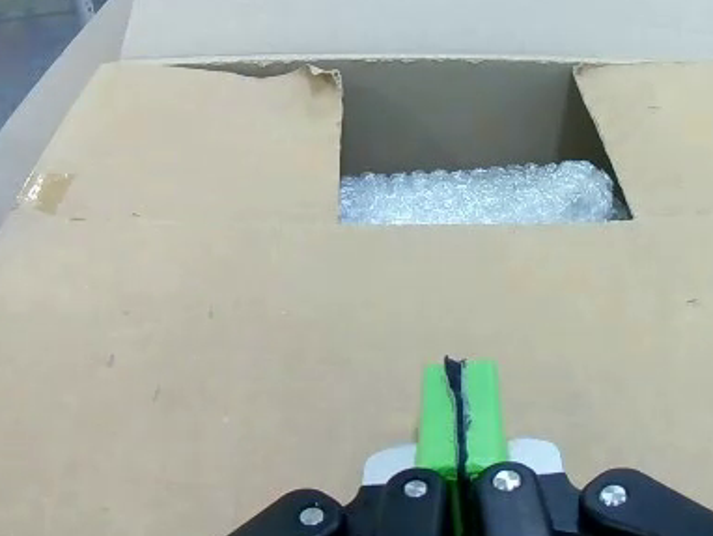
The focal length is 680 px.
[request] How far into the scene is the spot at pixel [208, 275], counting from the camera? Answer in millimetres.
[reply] I'd estimate 206 millimetres.
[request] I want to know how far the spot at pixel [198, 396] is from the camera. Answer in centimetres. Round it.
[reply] It's roughly 17 centimetres from the lens.
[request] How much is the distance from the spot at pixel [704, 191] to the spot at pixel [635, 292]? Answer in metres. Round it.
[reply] It's about 0.07 metres.
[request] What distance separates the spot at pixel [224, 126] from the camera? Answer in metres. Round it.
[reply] Depth: 0.27 metres.
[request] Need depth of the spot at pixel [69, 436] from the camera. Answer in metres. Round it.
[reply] 0.16 metres or so.
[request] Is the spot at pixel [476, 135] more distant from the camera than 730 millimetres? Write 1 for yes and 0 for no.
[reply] 0
